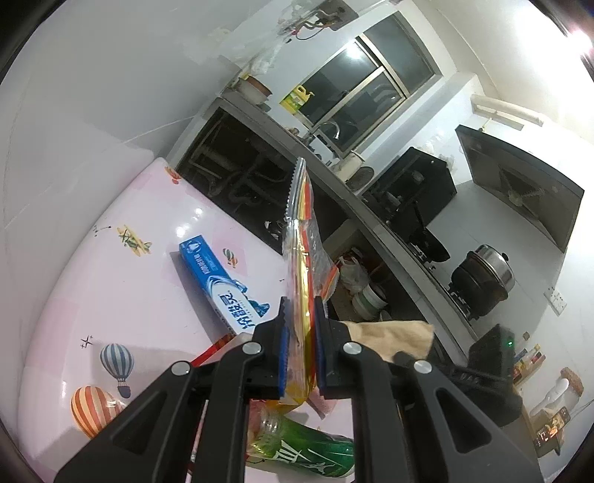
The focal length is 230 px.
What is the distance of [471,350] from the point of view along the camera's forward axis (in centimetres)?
19.3

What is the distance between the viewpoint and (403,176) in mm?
1467

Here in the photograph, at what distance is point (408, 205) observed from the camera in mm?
1224

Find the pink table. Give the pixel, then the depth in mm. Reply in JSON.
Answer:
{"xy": [111, 290], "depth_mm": 219}

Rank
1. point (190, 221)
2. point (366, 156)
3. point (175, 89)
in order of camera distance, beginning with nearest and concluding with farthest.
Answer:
point (175, 89) < point (190, 221) < point (366, 156)

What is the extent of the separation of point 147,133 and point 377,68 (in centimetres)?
197.0

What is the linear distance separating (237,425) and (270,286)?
1.629 feet

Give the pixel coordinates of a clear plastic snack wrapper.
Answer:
(301, 238)

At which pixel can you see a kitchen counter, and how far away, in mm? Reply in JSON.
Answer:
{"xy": [334, 178], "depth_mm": 1282}

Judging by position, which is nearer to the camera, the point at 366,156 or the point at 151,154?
the point at 151,154

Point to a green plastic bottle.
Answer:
(308, 450)

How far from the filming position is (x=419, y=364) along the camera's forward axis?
6.3 cm

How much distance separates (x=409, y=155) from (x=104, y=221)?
5.853 ft

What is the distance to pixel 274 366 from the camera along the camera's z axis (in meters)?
0.07

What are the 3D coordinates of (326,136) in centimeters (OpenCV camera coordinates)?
(22.8, -91.1, 168.0)

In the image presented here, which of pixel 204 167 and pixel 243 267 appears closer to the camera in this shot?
pixel 243 267

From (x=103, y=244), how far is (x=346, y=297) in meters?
1.14

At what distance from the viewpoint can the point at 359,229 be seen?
1236mm

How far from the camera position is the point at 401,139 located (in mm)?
1587

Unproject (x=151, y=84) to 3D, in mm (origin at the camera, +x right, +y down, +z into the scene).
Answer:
(-181, -204, 182)

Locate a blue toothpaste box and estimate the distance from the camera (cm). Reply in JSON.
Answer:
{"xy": [219, 282], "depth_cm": 33.5}

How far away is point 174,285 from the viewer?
318 mm
